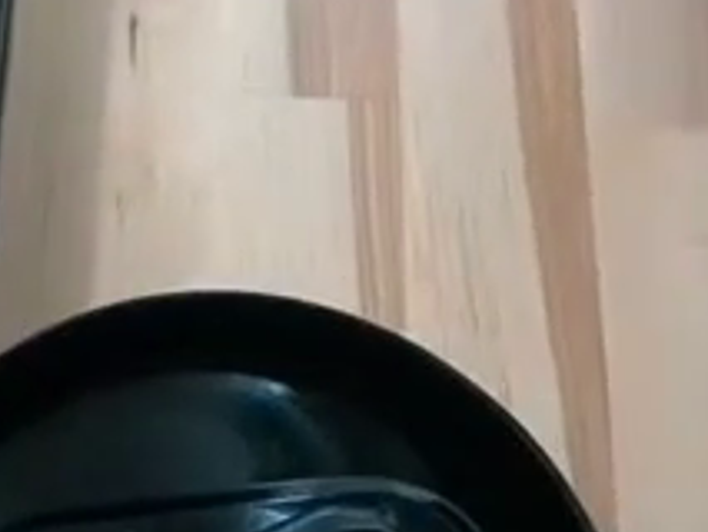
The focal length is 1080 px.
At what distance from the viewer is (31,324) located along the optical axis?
0.776 ft

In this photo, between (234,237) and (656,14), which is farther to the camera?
(656,14)

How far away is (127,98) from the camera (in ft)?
0.88

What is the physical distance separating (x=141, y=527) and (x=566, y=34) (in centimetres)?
24.2

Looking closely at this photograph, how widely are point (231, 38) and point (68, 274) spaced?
0.247 ft

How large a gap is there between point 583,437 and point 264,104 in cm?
10.7

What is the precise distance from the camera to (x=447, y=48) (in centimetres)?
28.7

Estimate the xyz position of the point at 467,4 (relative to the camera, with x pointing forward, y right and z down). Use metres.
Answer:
(0.293, 0.025, -0.064)

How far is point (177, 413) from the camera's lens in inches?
3.05

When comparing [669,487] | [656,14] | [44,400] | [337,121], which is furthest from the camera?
[656,14]

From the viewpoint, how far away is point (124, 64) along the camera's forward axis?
0.27m

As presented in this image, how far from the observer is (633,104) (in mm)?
289

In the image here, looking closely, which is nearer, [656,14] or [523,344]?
[523,344]

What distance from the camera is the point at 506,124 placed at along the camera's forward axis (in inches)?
11.04

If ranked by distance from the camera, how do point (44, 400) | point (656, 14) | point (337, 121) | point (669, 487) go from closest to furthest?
1. point (44, 400)
2. point (669, 487)
3. point (337, 121)
4. point (656, 14)

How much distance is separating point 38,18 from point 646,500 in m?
0.18

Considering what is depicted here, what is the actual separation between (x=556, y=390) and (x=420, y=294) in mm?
36

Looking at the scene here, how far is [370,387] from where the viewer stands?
80 millimetres

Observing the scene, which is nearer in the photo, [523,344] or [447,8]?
[523,344]

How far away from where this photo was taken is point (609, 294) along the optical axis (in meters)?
0.27

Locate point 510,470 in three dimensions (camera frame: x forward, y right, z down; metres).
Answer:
(0.080, 0.011, 0.015)

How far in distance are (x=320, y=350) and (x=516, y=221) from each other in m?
0.19

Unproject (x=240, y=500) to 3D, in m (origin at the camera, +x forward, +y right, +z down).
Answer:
(0.075, -0.008, 0.016)
